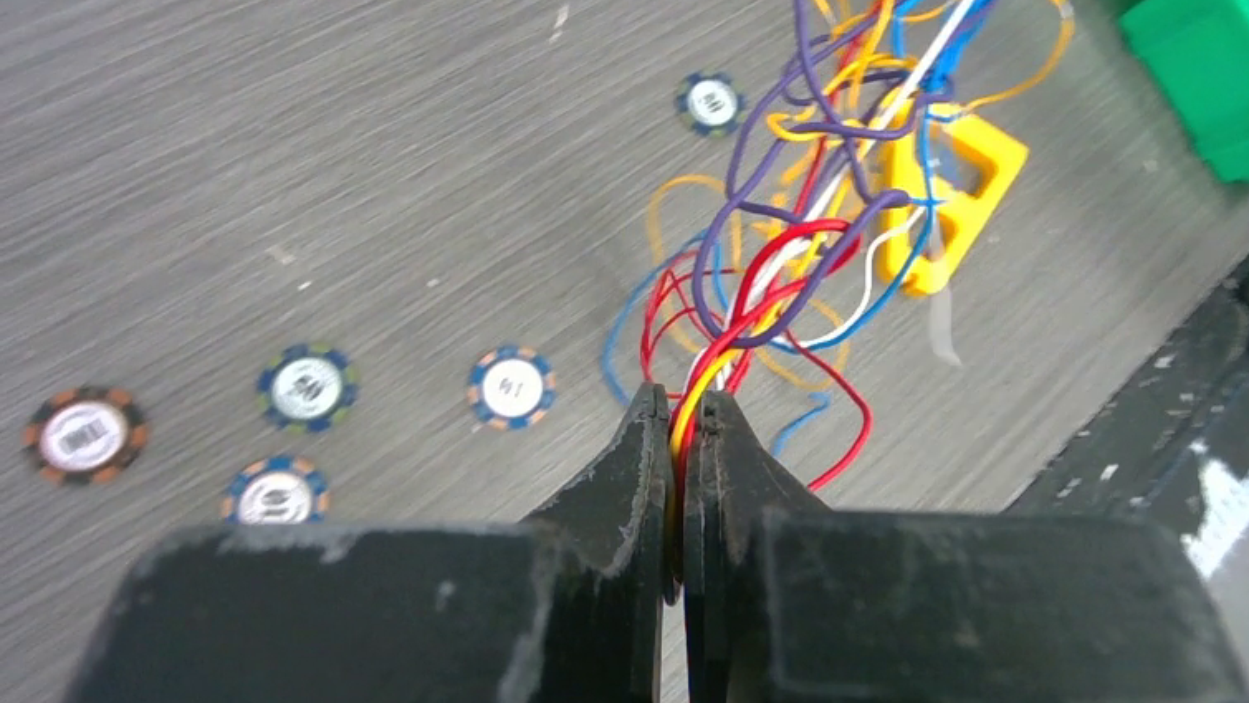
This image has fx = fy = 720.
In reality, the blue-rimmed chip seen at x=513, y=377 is 4.0 centimeters wide.
